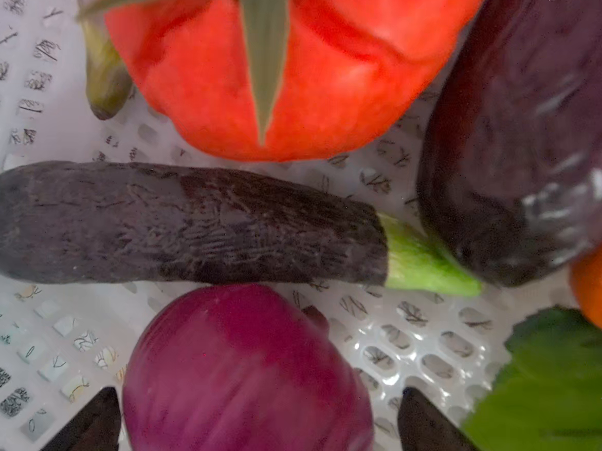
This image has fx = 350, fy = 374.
Find the distance between pixel (559, 100) and the camera. In meters, please. Roughly is fine. Return JSON. Answer: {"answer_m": 0.06}
Q: distance between pixel (570, 260) and pixel (559, 100)? In meters, please. Roughly is fine. Return JSON. Answer: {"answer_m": 0.03}
how much behind pixel (560, 255) is pixel (368, 303)
In meters, please. Roughly is fine. Return JSON. Answer: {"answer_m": 0.05}
Compute the norm of the vector from pixel (363, 287) to pixel (511, 310). In meters, please. Roughly is fine. Return JSON. Answer: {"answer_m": 0.04}
Of the two, pixel (511, 310) and pixel (570, 260), which is closest to the camera? Return JSON. Answer: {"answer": "pixel (570, 260)"}
What is the depth value of pixel (106, 143)? In meters, please. Roughly is fine. Return JSON. Answer: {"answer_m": 0.13}
Say how far pixel (106, 143) is from pixel (560, 255). In meters, please. Roughly is fine. Return JSON. Answer: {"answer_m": 0.14}
Is distance camera to pixel (363, 287) smaller than 0.2 m? Return JSON. Answer: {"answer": true}
